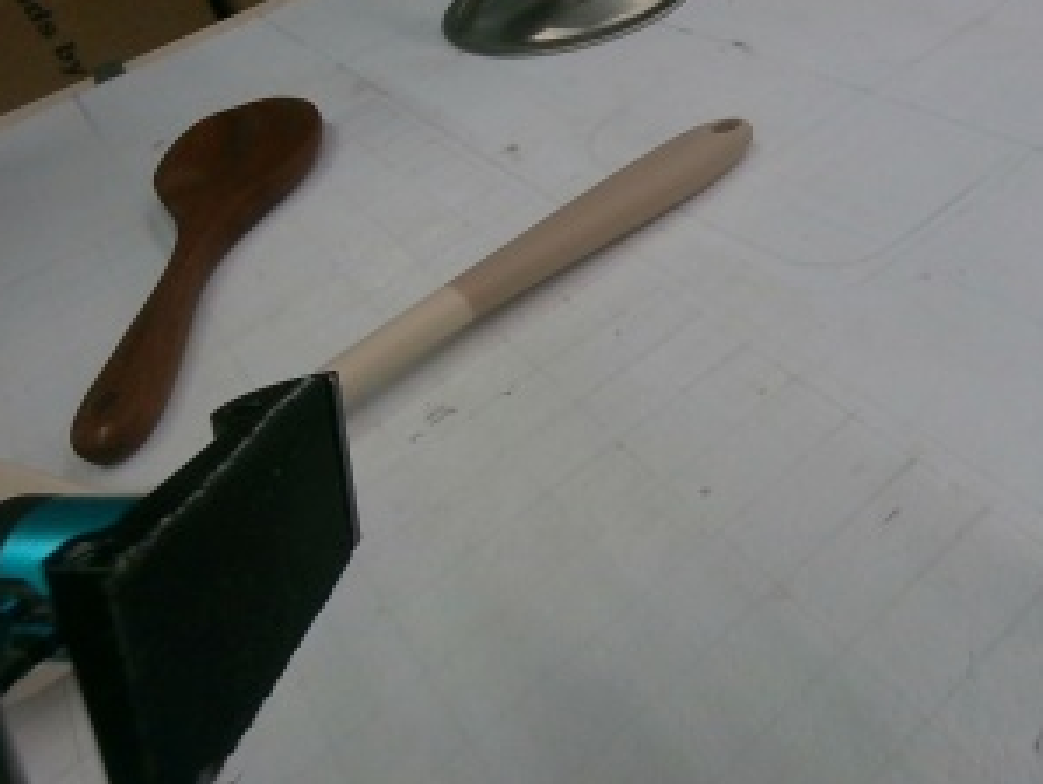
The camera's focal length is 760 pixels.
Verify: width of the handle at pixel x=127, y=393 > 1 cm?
Yes.

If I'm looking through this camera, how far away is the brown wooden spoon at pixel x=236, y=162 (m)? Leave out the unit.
0.335

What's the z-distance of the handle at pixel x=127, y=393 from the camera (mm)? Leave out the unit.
237

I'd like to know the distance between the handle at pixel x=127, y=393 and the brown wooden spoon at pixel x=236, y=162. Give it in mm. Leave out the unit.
140

